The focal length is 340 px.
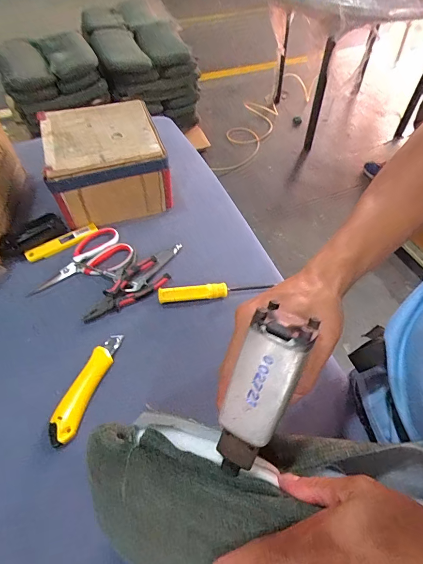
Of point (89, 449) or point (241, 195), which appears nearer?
point (89, 449)

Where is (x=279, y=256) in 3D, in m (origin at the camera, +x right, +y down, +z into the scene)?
(0.310, -0.115, 1.536)

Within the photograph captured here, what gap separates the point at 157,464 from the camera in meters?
0.27

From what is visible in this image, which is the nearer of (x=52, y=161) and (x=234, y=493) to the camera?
(x=234, y=493)

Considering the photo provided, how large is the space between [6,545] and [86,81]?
6.274ft

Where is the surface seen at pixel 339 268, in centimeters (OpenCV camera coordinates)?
(10.8, -1.2, 28.6)

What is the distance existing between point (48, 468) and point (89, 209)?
1.413ft

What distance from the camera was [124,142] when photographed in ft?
2.10

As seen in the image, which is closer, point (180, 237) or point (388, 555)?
point (388, 555)

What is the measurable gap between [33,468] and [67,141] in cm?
54.6

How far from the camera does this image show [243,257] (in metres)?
0.65

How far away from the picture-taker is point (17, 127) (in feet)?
7.59

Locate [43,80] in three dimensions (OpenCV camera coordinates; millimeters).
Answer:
(-826, -992, 1665)

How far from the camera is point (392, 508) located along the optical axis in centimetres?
21.4

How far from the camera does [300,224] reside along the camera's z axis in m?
1.72

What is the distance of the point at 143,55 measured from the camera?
2.11m

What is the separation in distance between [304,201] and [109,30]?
153.0cm

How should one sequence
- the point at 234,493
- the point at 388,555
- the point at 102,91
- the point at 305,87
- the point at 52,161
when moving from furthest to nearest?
the point at 305,87 → the point at 102,91 → the point at 52,161 → the point at 234,493 → the point at 388,555

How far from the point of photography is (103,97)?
177.8 cm

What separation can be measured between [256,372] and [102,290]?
0.41m

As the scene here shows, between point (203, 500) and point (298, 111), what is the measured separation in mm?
2537

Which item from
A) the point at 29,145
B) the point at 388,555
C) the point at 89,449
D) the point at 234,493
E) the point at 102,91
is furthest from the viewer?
the point at 102,91

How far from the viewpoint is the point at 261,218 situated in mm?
1751
